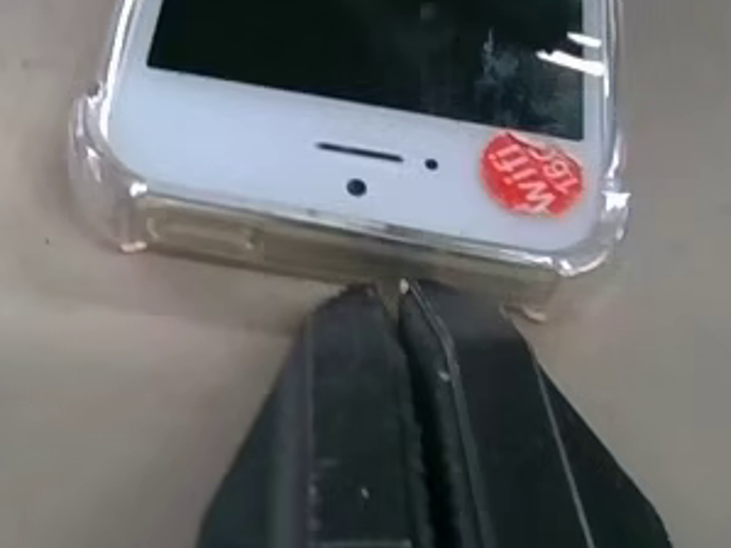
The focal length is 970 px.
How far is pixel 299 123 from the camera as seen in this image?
0.342 ft

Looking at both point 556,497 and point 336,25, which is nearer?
point 556,497

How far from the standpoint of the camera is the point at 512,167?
107mm

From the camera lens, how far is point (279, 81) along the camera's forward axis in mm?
106

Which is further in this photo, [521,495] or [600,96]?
[600,96]

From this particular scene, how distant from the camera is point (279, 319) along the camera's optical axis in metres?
0.10

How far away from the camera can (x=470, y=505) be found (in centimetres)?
6.3

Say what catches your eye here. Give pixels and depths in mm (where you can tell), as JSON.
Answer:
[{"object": "clear plastic phone case", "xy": [108, 170]}, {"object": "red round sticker", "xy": [534, 174], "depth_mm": 107}]

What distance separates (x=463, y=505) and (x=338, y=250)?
0.144ft

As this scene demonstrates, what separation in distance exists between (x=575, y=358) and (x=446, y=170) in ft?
0.08

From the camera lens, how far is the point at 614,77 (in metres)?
0.12

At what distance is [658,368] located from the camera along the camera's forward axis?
0.11 metres

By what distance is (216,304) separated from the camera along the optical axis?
104 mm

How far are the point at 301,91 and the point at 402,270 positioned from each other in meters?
0.02

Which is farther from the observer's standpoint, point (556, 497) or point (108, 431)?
point (108, 431)

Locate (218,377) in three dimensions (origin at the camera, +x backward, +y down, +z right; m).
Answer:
(-0.100, 0.011, -0.015)

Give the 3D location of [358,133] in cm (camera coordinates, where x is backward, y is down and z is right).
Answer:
(-10.5, -1.5, -0.1)
